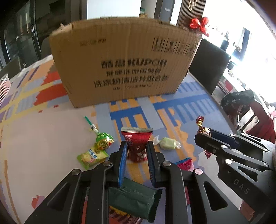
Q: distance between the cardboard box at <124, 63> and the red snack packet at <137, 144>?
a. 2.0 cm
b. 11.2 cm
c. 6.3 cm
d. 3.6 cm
b
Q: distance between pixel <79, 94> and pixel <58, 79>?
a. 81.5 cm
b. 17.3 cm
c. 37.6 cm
b
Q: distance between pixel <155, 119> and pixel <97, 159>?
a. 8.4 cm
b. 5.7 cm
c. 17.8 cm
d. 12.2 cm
d
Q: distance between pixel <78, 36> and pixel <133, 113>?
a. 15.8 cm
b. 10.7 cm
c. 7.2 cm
a
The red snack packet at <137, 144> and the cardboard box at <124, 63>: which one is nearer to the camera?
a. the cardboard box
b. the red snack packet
b
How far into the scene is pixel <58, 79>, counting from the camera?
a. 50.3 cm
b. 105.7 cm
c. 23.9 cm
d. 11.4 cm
c
